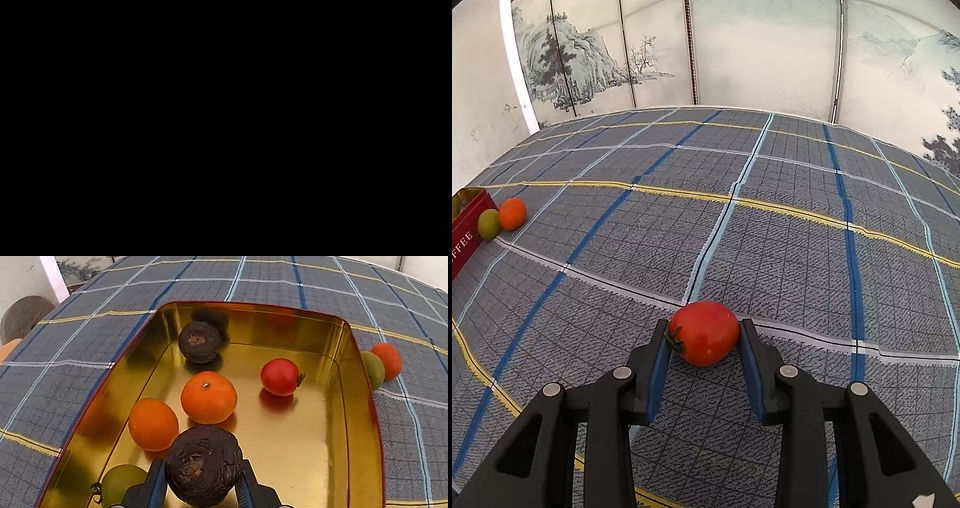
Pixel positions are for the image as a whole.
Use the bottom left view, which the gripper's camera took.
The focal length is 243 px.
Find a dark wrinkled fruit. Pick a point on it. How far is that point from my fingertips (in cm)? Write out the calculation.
Where the fingertips would meet: pixel (198, 465), depth: about 13.1 cm
Dark wrinkled fruit: pixel (204, 466), depth: about 10.1 cm
Ahead = object depth - fingertip depth = 10.1 - 13.1 = -3.0 cm
Right of the fingertips: about 0.3 cm
Down from the fingertips: about -0.8 cm
Total distance = sqrt(ahead^2 + right^2 + down^2) = sqrt((-3.0)^2 + 0.3^2 + (-0.8)^2) = 3.1 cm
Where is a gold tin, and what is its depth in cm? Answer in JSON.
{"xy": [362, 451], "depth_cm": 12.6}
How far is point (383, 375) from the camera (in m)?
0.167
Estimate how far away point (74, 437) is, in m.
0.133
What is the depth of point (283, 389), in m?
0.179
